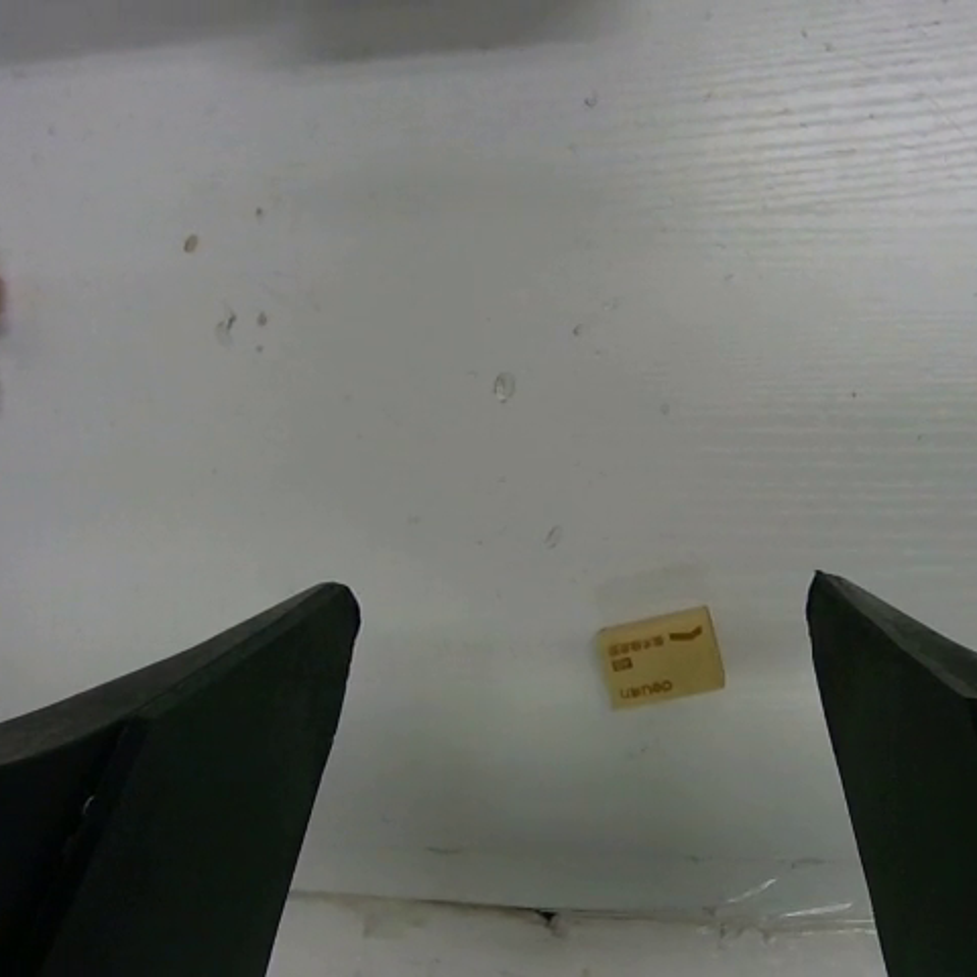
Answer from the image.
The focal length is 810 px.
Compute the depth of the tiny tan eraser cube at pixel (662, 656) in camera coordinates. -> 222 mm or so.
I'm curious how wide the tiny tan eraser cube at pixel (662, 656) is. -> About 23 mm.
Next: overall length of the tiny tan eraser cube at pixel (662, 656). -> I make the tiny tan eraser cube at pixel (662, 656) about 33 mm.
